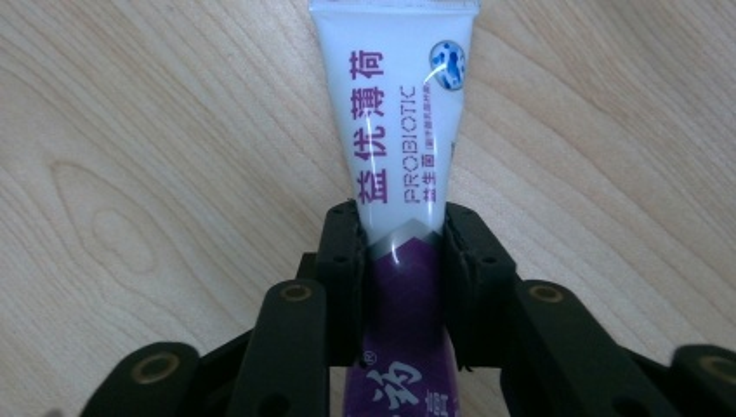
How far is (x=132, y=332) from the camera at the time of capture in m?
0.116

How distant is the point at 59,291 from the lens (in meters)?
0.116

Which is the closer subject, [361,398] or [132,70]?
[361,398]

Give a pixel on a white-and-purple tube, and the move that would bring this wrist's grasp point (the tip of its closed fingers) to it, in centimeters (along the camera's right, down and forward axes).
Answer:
(400, 148), offset (-0.2, -1.9, -3.1)

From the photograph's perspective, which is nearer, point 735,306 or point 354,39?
point 354,39

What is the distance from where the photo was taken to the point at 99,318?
11.6 cm

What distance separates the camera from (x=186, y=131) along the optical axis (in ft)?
0.378

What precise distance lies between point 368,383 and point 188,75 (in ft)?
0.334

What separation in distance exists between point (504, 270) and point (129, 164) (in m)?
0.112

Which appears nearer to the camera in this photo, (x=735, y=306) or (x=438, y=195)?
(x=438, y=195)

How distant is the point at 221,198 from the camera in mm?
115

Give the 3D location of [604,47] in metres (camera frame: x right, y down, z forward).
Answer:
(0.071, -0.048, 0.113)

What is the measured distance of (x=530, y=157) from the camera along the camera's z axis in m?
0.113

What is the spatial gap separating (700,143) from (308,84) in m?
0.119

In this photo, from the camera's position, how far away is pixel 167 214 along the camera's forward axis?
0.115 meters

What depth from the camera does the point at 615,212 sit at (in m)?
0.113

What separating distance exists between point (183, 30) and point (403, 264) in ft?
0.323

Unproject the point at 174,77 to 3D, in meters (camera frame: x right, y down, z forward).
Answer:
(-0.059, -0.040, 0.115)
